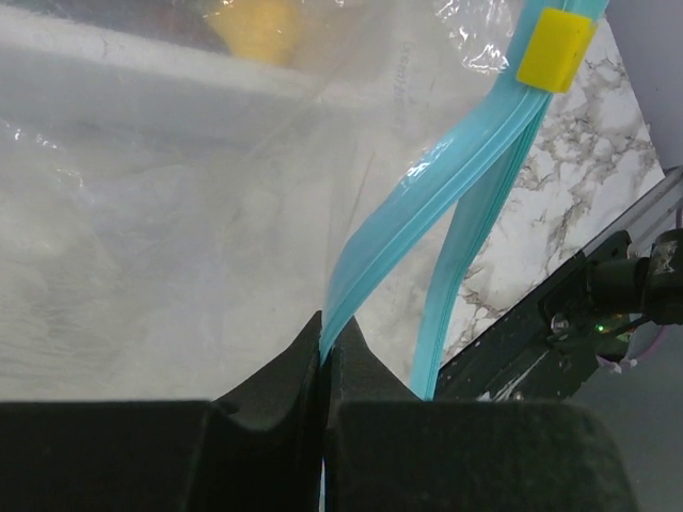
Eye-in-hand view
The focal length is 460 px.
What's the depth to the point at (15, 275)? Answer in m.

0.277 meters.

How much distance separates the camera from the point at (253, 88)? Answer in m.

0.204 meters.

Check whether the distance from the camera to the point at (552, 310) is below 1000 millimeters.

Yes.

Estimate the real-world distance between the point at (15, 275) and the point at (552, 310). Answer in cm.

48.0 centimeters.

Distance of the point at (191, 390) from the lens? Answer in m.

0.318 meters.

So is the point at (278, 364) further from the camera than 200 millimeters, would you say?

No.

